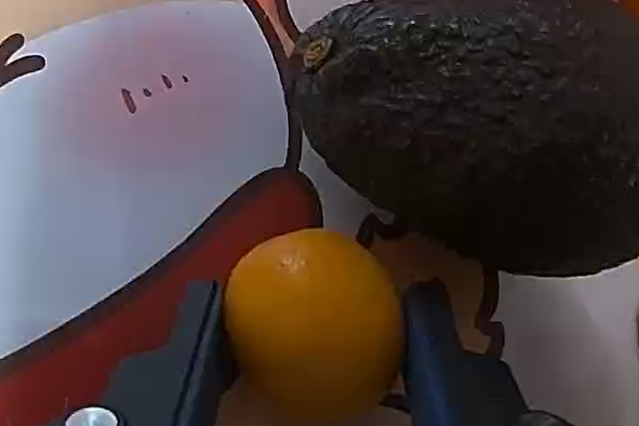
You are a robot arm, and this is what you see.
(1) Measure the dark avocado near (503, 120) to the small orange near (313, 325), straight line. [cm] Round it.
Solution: approx 5 cm
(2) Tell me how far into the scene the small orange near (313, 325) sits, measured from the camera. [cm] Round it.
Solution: Close to 10 cm.
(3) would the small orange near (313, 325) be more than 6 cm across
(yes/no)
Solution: no
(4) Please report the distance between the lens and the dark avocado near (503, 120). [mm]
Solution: I'd say 105 mm.
